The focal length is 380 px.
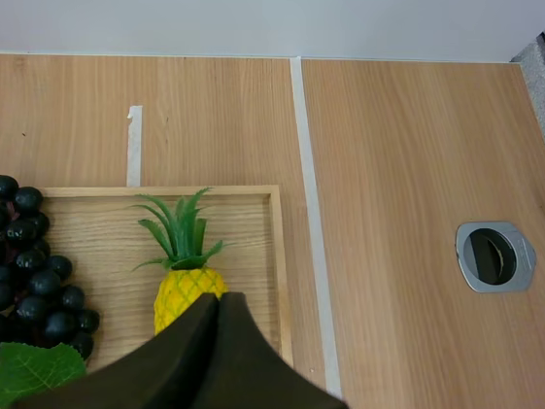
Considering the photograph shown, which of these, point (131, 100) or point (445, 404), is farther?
point (131, 100)

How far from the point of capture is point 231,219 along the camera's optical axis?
33.3cm

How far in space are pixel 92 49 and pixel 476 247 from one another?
423 mm

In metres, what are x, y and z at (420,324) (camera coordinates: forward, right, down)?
(0.337, 0.132, 0.108)

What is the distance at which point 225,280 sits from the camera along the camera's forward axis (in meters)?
0.32

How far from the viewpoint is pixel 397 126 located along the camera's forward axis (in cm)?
39.5

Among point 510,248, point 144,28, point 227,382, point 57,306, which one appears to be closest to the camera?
point 227,382

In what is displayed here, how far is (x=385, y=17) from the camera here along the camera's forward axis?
0.36 meters

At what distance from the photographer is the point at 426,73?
0.42m

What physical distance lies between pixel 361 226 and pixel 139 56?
280 mm

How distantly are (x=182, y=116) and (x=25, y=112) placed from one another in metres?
0.14

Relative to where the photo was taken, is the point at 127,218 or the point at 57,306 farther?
the point at 127,218

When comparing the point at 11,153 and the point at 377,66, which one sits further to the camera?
the point at 377,66

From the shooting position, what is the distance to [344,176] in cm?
37.0

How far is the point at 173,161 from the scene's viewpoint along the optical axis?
13.82 inches

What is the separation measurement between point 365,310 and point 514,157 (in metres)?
0.24

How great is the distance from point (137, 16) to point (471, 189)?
362mm

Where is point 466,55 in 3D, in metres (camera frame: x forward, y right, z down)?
(0.424, 0.218, -0.167)

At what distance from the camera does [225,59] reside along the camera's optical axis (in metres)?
0.39

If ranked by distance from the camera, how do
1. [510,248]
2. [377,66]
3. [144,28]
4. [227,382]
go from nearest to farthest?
[227,382], [144,28], [510,248], [377,66]

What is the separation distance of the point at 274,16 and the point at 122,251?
9.84 inches

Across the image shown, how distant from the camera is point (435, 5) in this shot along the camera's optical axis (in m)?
0.35

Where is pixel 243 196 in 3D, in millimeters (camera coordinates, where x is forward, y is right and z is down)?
(333, -26, -7)
